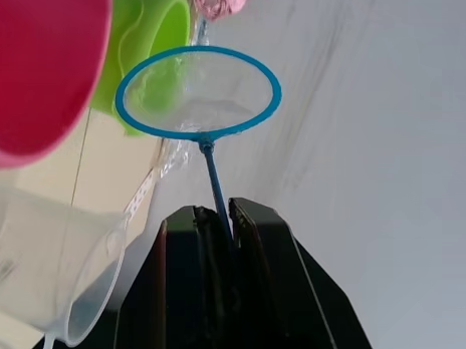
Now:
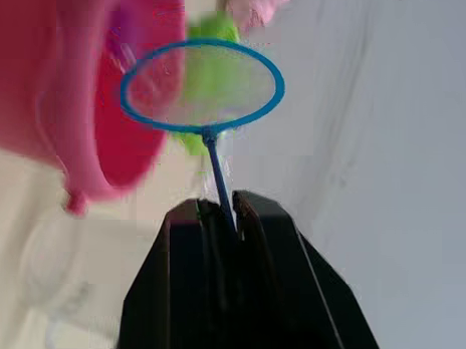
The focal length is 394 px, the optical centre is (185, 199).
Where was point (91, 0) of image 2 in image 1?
out of view
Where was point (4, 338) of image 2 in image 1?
out of view
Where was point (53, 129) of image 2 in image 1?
out of view
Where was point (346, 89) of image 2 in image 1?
[309, 89]
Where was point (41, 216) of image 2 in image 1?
out of view
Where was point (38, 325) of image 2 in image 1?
out of view
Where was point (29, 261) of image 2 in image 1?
out of view
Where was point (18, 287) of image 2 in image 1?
out of view
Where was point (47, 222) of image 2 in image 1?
out of view
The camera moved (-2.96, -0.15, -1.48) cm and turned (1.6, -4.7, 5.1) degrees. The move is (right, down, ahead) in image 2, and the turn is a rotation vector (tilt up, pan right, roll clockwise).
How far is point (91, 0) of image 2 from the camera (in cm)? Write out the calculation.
In image 1: out of view, so can't triangulate
Depth by eye ≈ 13.3 cm
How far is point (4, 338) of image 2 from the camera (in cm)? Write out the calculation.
In image 1: out of view, so can't triangulate
Depth by eye ≈ 30.1 cm
